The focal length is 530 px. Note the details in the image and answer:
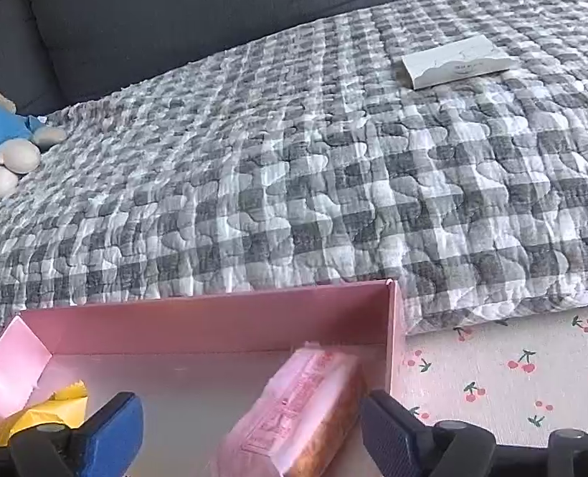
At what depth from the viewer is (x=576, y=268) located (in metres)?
0.255

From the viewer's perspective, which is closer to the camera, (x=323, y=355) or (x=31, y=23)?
(x=323, y=355)

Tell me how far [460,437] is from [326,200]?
0.228 meters

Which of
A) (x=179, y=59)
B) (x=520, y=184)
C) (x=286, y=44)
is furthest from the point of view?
(x=179, y=59)

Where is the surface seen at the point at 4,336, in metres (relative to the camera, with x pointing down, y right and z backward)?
(0.063, -0.192, -0.314)

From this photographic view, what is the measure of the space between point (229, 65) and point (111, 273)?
0.396 m

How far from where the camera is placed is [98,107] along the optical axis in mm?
693

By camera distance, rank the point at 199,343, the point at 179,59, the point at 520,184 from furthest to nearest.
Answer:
the point at 179,59, the point at 199,343, the point at 520,184

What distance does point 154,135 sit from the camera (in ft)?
1.761

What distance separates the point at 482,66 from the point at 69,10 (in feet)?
2.183

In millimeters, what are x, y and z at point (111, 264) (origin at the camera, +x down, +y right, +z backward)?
(17, -126, -355)

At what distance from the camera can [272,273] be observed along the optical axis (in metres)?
0.306

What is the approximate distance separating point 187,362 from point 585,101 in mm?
297

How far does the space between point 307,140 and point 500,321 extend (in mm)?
169

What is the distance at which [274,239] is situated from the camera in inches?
12.29

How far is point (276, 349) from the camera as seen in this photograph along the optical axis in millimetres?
296

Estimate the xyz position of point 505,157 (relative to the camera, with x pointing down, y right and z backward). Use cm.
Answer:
(-4.7, 12.0, -28.4)

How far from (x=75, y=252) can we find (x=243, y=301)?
0.164 meters

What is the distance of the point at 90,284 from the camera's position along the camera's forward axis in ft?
1.157

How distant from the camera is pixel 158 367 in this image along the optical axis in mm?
314

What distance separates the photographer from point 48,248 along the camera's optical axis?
1.273 feet

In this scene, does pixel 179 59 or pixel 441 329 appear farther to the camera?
pixel 179 59

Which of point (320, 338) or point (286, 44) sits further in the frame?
point (286, 44)
